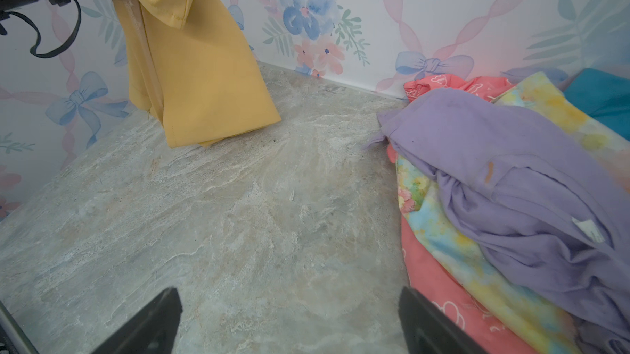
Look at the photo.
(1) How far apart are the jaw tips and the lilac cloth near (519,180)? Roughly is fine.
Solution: 32 centimeters
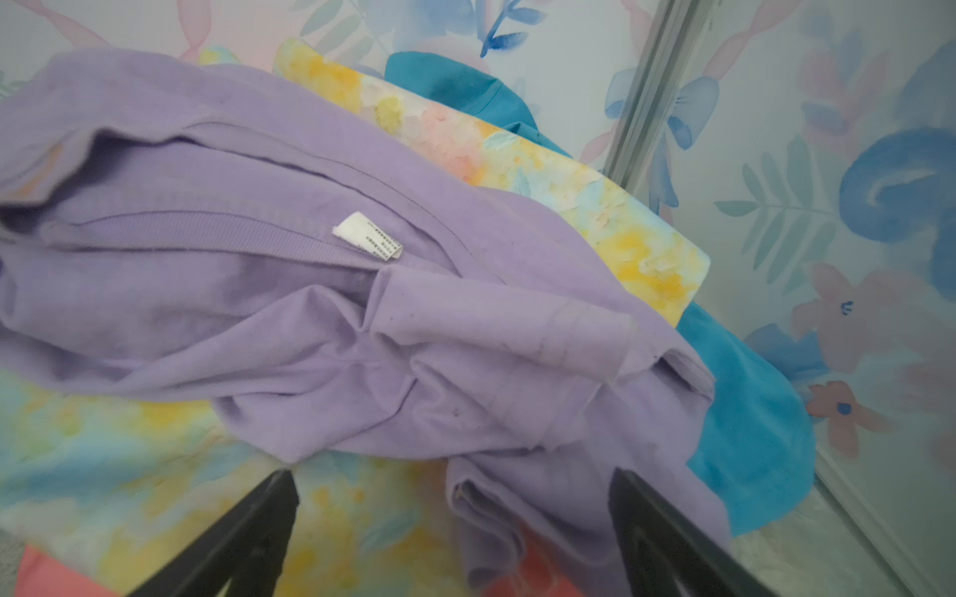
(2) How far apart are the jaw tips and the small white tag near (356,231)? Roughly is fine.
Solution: 10 centimeters
